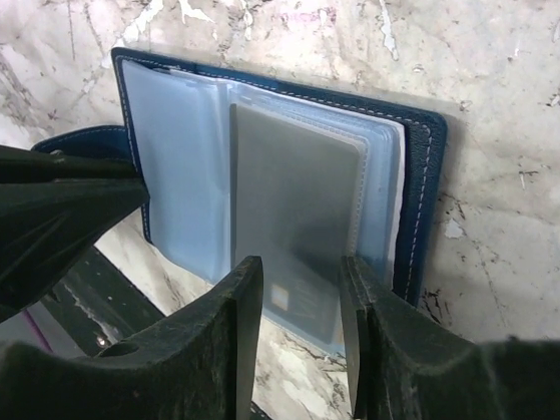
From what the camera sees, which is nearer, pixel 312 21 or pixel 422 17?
pixel 422 17

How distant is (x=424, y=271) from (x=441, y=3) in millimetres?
79

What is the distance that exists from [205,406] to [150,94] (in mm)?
150

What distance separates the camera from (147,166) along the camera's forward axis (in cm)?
21.6

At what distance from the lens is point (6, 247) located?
19.2 cm

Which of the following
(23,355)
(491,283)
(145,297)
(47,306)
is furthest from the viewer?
(47,306)

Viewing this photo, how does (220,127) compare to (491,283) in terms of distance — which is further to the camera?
(220,127)

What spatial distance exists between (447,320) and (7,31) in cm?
31.3

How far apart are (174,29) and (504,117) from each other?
0.449 ft

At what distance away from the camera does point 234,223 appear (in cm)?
18.4

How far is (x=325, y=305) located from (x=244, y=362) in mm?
56

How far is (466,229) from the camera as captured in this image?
0.409 feet

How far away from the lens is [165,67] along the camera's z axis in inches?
7.42

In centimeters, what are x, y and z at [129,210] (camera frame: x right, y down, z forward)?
(-7.4, 0.0, 22.4)

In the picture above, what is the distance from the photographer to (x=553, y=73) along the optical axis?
0.098 meters

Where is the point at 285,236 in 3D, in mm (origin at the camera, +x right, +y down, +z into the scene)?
(2, 10, 166)

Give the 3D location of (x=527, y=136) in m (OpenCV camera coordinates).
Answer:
(0.064, -0.019, 0.106)

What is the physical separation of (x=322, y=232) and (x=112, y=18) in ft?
0.484

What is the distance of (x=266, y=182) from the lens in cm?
16.4

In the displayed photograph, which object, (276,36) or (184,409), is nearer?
(184,409)

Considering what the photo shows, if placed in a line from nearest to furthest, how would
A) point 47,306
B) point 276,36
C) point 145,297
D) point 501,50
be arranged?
1. point 501,50
2. point 276,36
3. point 145,297
4. point 47,306

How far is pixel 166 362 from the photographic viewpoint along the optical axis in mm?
62

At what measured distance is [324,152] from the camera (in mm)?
141
